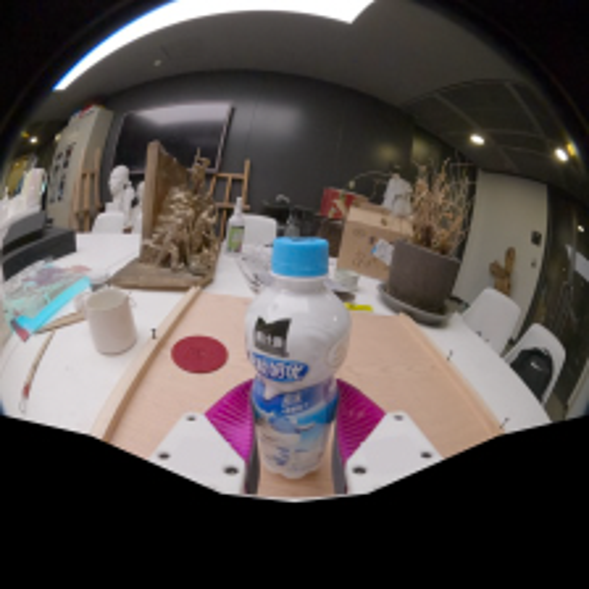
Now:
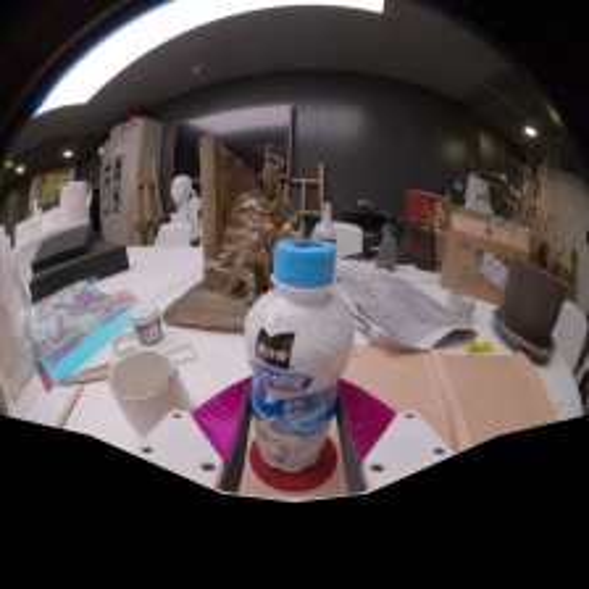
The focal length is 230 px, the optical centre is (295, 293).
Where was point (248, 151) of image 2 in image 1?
[184, 143]
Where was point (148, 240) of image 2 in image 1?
[85, 228]
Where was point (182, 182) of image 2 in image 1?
[120, 172]
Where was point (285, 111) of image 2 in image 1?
[224, 108]
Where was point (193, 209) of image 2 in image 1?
[126, 198]
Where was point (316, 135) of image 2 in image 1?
[248, 133]
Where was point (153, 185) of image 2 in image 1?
[94, 174]
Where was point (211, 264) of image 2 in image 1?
[147, 241]
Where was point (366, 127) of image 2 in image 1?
[297, 128]
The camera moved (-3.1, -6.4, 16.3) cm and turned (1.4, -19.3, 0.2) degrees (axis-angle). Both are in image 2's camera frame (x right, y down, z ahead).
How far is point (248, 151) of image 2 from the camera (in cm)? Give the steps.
Same point in image 1: (184, 143)
Lens distortion: too large to triangulate
Estimated depth ≈ 206.8 cm
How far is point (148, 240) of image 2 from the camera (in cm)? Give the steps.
Same point in image 1: (85, 228)
Lens distortion: too large to triangulate
Estimated depth ≈ 240.2 cm
